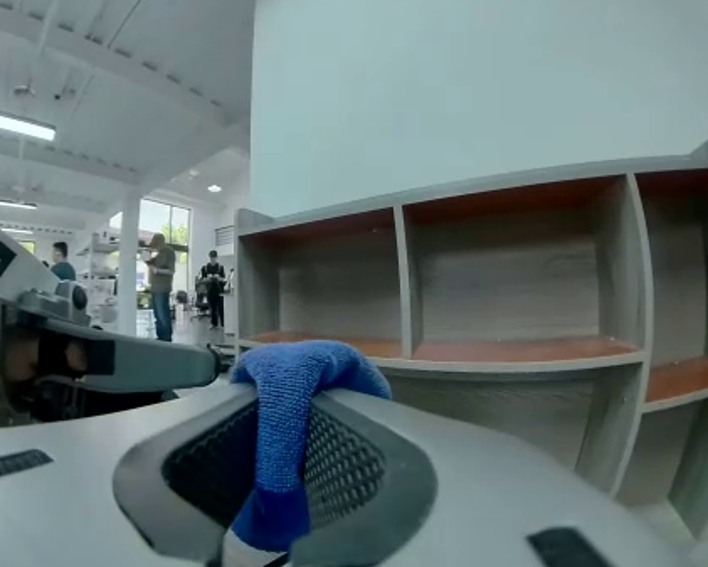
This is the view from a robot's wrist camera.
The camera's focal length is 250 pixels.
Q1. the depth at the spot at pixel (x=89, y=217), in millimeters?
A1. 2726 millimeters

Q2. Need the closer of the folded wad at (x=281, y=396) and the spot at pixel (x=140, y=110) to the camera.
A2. the folded wad at (x=281, y=396)

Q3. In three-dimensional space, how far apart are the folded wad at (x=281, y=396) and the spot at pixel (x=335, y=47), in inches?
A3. 30.2 inches

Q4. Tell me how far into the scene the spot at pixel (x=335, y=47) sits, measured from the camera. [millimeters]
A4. 502 millimeters

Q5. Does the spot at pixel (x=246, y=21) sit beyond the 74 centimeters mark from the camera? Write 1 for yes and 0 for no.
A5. 1

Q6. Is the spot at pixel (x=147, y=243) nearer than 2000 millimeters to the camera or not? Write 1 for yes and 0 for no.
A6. 0

